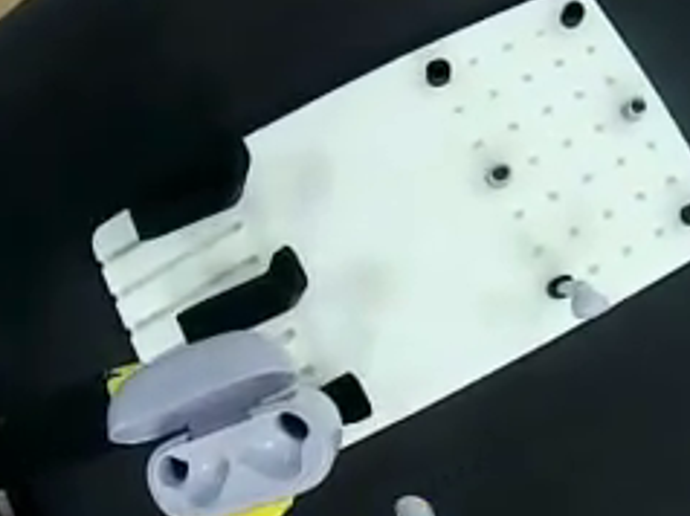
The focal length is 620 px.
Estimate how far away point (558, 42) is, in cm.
28.8
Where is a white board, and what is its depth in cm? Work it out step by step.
Position in the image: (433, 259)
Opposite edges: (334, 91), (478, 379)
Size in pixels = √((478 − 334)² + (379 − 91)²) = 322 px
Actual size ≈ 15.8 cm
Depth = focal length × actual size / size in pixels = 620 × 15.8 / 322 = 30.4 cm
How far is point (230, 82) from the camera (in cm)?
29.6
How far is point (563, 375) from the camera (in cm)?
28.9
